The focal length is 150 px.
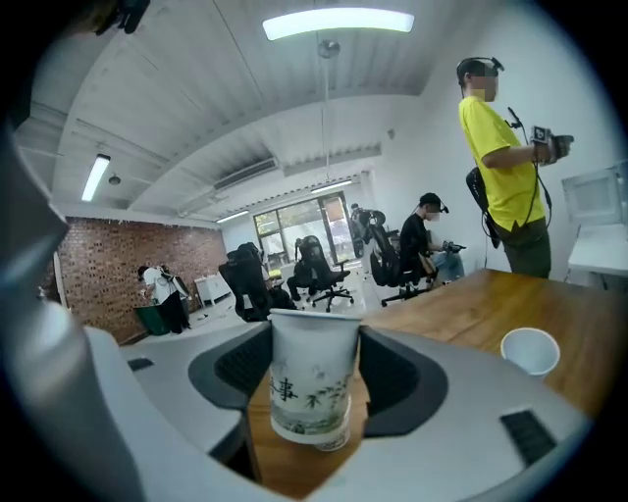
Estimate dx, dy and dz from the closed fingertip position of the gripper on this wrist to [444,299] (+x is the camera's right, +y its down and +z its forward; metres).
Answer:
(0.382, 0.095, 0.222)

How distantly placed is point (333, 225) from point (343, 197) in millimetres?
1001

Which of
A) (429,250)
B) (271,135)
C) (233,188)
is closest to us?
(429,250)

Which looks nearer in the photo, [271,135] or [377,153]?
[271,135]

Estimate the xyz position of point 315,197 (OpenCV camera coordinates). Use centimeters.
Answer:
(6.9, -164.9, 466.4)

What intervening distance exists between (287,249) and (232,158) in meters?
3.189

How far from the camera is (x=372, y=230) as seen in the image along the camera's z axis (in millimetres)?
1484

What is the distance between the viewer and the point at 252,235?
16.005 ft

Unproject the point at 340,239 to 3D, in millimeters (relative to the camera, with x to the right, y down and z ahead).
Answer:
(876, -272, 4788)

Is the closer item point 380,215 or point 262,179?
point 380,215

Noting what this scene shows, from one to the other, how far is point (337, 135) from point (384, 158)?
1355mm

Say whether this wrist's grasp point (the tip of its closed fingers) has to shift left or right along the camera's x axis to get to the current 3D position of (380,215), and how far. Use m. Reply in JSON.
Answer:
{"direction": "right", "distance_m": 0.692}

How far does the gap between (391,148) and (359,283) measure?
2.928m

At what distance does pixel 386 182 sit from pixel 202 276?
5751 mm

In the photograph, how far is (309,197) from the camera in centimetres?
467.2

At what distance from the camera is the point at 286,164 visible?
9.982 ft

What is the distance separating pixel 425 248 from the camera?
118.9 centimetres

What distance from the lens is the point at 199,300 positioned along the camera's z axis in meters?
3.468

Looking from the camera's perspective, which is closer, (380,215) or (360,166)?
(380,215)

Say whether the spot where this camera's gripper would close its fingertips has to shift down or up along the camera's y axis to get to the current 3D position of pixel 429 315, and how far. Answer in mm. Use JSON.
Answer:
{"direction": "down", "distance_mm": 117}

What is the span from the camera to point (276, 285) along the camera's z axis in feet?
5.607

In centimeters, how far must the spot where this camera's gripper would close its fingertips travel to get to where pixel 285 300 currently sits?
193.5

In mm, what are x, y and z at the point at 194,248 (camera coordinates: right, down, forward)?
(-3559, 18, 3735)

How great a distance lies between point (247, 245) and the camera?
62.57 inches

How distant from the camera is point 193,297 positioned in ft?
10.826

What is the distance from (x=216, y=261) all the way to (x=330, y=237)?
13.075 ft

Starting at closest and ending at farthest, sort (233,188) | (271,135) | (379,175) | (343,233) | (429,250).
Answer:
(429,250)
(271,135)
(233,188)
(379,175)
(343,233)
